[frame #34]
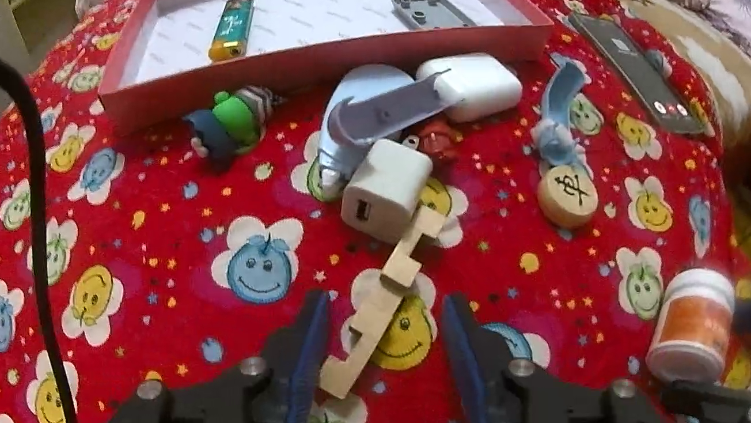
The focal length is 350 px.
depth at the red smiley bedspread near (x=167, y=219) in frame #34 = 5.4 inches
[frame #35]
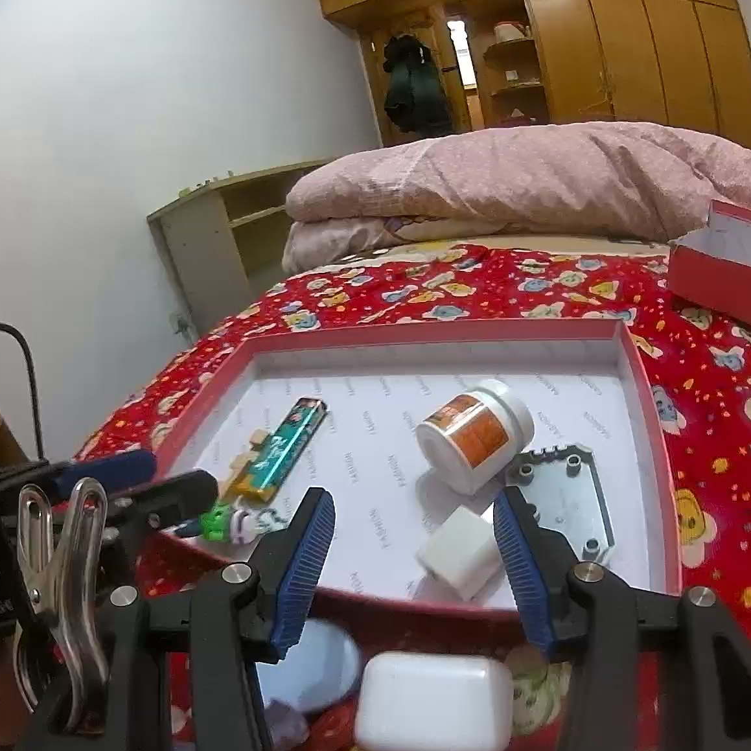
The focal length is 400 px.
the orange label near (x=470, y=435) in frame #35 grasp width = 1.2 inches
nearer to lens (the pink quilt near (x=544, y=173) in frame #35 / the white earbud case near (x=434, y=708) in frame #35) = The white earbud case
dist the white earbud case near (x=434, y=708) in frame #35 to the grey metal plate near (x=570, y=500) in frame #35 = 4.2 inches
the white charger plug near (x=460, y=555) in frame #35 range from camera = 5.6 inches
